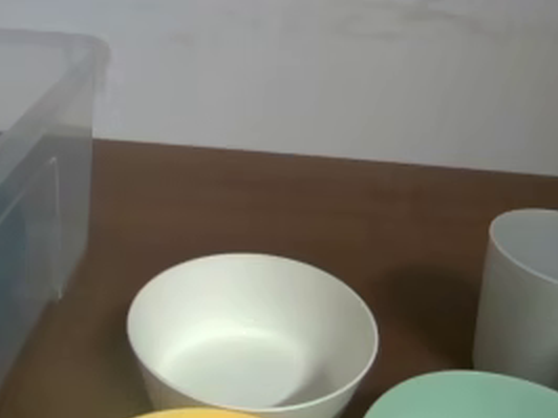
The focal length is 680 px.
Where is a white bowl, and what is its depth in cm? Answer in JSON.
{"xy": [252, 328], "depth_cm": 38.1}
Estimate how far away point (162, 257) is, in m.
0.461
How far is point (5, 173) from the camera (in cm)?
26.3
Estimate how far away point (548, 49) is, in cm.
55.4
